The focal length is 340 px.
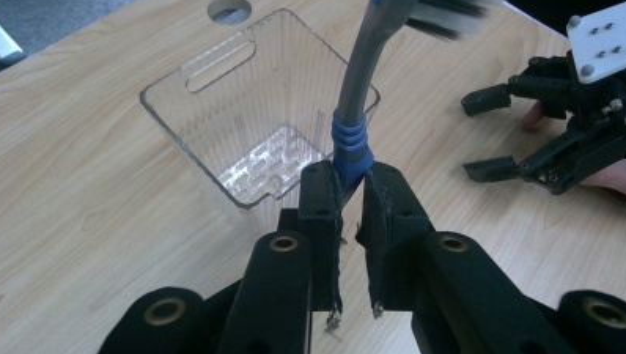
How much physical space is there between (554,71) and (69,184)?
0.415 m

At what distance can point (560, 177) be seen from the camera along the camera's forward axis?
243 millimetres

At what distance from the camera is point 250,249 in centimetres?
26.6

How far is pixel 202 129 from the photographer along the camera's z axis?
24.1 centimetres

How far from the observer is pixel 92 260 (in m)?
0.256

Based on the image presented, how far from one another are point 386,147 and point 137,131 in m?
0.226

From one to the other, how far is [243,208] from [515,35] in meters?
0.397

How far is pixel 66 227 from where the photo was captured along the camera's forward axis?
26.6 centimetres

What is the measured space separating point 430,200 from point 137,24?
353 mm

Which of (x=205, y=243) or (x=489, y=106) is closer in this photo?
(x=205, y=243)

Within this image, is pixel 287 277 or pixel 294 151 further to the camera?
pixel 294 151

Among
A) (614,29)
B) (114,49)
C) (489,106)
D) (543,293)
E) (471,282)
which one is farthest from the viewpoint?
(114,49)

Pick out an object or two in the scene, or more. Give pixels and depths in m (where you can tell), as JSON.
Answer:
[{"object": "toothbrush", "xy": [353, 139], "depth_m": 0.096}, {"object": "clear plastic bin", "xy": [219, 92]}]

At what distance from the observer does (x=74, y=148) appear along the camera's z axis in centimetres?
29.8

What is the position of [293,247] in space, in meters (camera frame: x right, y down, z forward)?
(-0.004, 0.015, 0.072)

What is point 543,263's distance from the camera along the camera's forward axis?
274mm

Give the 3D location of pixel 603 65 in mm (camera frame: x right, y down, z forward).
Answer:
(178, -68, 206)

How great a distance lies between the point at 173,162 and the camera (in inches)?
11.68
